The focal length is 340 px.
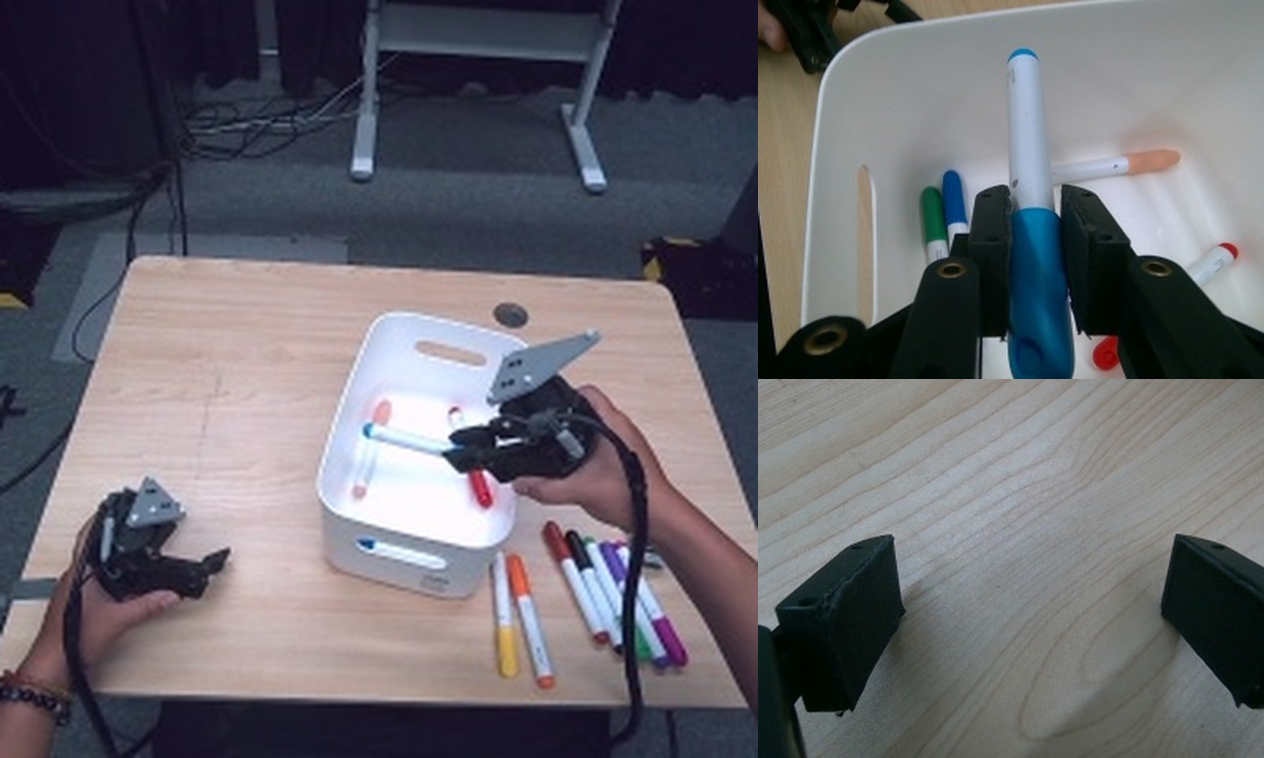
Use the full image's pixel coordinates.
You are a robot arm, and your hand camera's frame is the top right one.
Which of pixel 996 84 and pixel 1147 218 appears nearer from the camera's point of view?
pixel 996 84

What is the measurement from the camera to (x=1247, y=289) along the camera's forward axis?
250mm

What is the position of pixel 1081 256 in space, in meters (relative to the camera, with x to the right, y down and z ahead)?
(0.016, 0.015, 0.077)

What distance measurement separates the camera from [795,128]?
12.23 inches

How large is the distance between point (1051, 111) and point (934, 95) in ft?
0.27

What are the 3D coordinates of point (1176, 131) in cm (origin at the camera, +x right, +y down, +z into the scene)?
(13.2, -4.6, 27.7)

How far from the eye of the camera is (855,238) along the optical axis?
15.3 centimetres

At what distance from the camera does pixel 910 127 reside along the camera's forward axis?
219mm

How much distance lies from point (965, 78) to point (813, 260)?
4.98 inches

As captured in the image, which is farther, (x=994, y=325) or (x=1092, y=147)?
(x=1092, y=147)

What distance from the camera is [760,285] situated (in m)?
0.30

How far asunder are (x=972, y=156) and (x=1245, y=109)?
0.19m

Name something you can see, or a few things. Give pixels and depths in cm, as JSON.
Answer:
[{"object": "orange-capped marker", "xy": [1112, 165], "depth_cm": 28.2}]

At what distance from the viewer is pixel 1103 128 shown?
27.3 cm

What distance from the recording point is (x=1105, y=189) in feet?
0.94

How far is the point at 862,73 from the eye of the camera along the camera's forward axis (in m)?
0.17

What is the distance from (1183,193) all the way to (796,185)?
325 mm

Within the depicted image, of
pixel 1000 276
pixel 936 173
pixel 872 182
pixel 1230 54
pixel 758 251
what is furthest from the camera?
pixel 758 251
